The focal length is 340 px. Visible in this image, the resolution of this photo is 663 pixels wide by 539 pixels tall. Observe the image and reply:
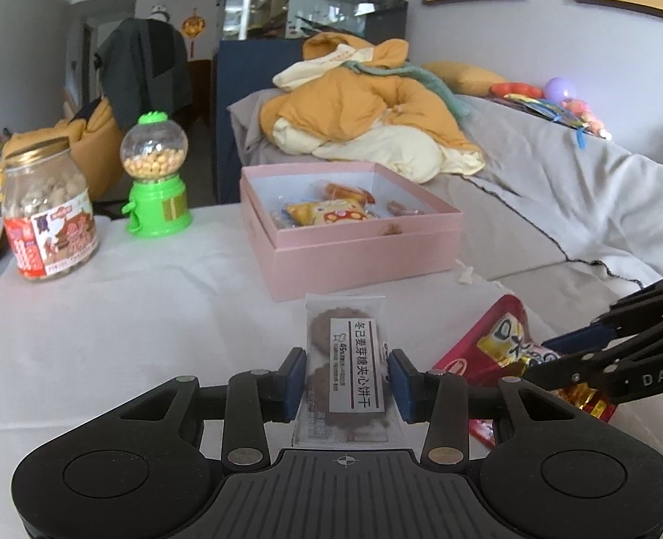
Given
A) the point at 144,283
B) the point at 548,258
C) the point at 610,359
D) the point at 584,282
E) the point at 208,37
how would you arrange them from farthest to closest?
the point at 208,37 → the point at 548,258 → the point at 584,282 → the point at 144,283 → the point at 610,359

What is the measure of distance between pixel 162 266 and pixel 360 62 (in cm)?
109.0

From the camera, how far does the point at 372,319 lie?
169 mm

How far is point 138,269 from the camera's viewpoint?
0.31 metres

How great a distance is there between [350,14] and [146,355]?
1975 mm

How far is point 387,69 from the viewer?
3.579 ft

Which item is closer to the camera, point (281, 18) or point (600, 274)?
point (600, 274)

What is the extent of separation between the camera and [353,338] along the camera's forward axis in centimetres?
15.8

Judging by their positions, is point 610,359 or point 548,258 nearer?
point 610,359

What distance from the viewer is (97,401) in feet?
0.58

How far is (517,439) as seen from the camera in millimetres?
59

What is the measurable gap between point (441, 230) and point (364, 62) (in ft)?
3.42

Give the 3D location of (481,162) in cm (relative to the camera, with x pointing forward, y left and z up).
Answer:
(99.3, -48.3, 34.9)

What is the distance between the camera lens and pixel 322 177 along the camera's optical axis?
0.45 metres

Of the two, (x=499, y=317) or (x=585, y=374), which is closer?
(x=585, y=374)

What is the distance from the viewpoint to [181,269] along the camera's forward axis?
320 millimetres

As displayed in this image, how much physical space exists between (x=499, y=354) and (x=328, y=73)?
3.600 feet

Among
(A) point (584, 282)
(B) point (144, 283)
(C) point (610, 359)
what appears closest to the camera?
(C) point (610, 359)

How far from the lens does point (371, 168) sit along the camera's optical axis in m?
0.48

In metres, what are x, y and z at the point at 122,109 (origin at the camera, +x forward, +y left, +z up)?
(1.018, 0.806, 0.612)

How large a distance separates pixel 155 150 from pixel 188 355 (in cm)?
24.8

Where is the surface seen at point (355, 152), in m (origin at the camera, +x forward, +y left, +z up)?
(0.909, -0.065, 0.326)

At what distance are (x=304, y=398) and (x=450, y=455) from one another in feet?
0.28
